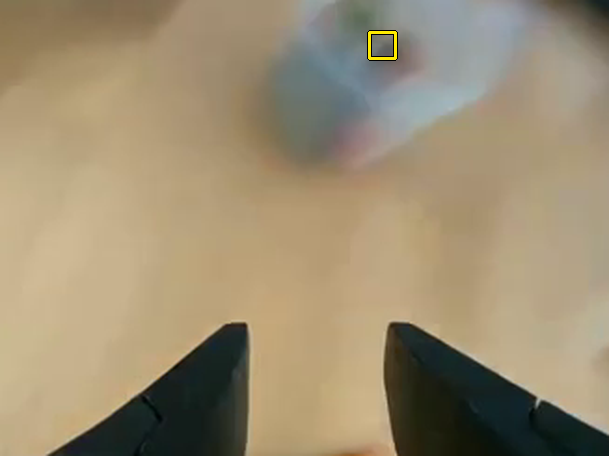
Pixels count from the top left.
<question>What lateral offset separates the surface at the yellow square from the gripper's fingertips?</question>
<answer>Centering the tool tip on the surface at the yellow square calls for a sideways translation of 5.4 cm right.</answer>
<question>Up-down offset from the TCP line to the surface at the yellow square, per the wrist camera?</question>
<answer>From the hand camera's perspective, the surface at the yellow square is offset from the gripper centerline by 4.7 cm up.</answer>
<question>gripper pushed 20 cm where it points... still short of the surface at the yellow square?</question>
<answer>yes</answer>
